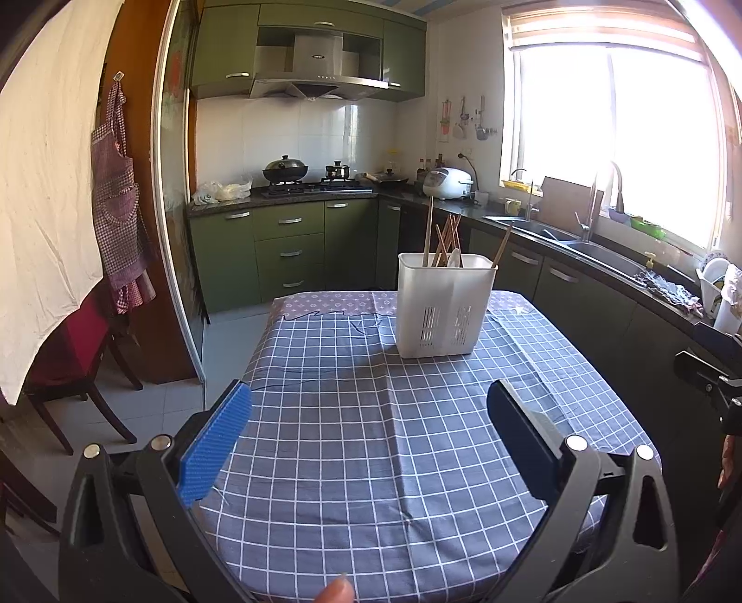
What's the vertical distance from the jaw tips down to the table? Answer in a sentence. The tips are 19.6 cm up.
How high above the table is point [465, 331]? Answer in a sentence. It's 4.8 cm up.
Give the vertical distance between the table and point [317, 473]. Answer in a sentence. It's 0.0 cm up.
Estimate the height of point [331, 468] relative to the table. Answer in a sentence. Its height is 0.0 cm.
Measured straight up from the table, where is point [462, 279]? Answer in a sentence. Its height is 14.0 cm.
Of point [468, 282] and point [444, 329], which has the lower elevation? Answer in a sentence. Point [444, 329] is lower.
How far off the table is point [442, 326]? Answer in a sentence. It's 6.2 cm up.
